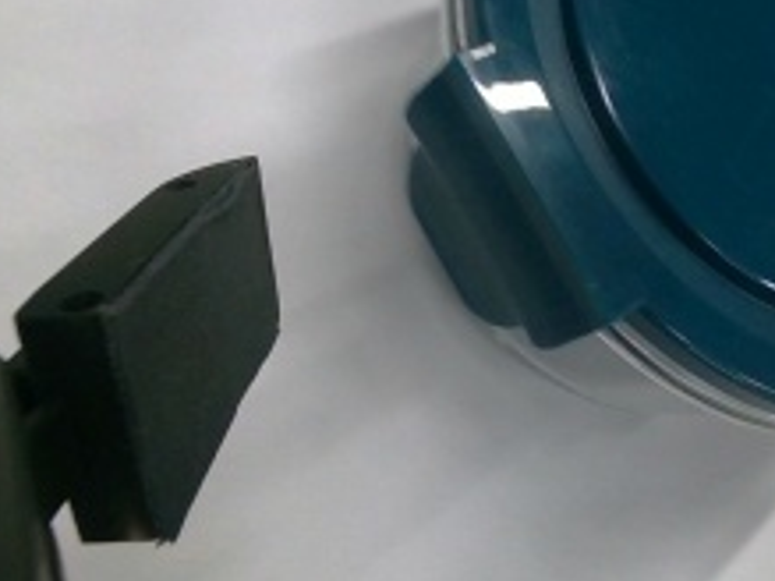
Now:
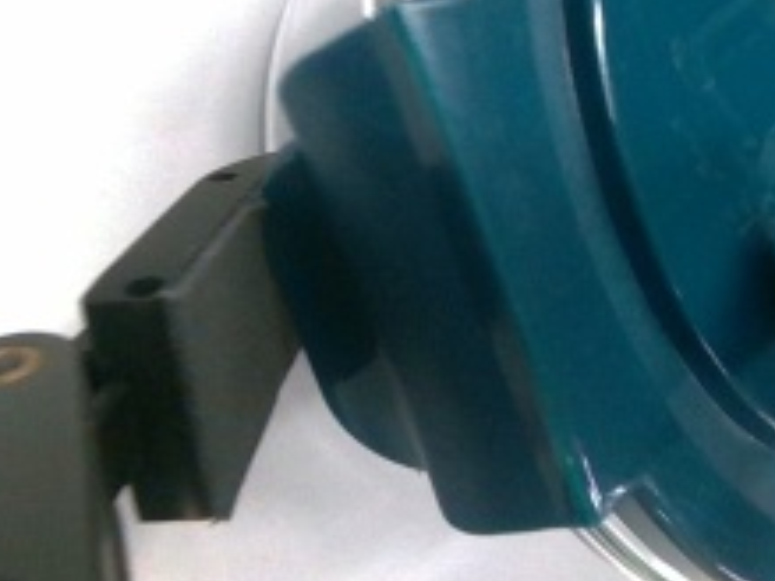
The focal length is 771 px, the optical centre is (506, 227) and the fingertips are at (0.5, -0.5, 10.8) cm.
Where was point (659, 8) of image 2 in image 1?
[638, 30]
